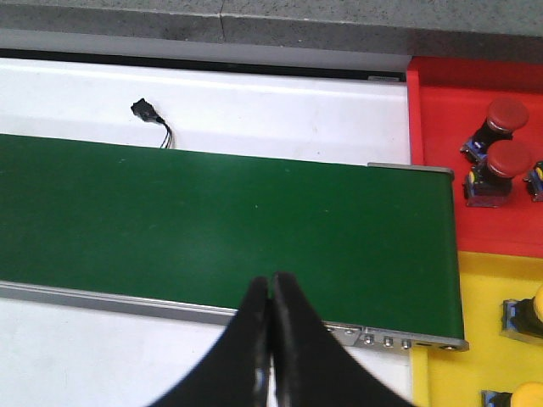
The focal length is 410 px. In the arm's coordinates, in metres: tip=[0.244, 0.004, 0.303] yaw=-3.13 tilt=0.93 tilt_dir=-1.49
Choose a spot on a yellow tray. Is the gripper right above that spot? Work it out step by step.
Yellow tray: pixel (498, 364)
Where the gripper would land: (307, 401)
Error right in the image: about 0.164 m
Error up in the image: about 0.029 m
Image right, in the arm's axes = (cos(yaw), sin(yaw)) = (cos(-3.13), sin(-3.13)) = (-1.000, -0.012)
Image up, in the arm's axes = (-sin(yaw), cos(yaw)) = (0.012, -1.000)
Move = error right * image right + error up * image up = 0.164 * (-1.000, -0.012) + 0.029 * (0.012, -1.000) = (-0.164, -0.031) m
New position = tip + move = (0.244, 0.004) + (-0.164, -0.031) = (0.080, -0.027) m
Length of the move = sqrt((-0.164)^2 + (-0.031)^2) = 0.167 m
Lined up (within 0.02 m)? 0.167 >= 0.02, so no
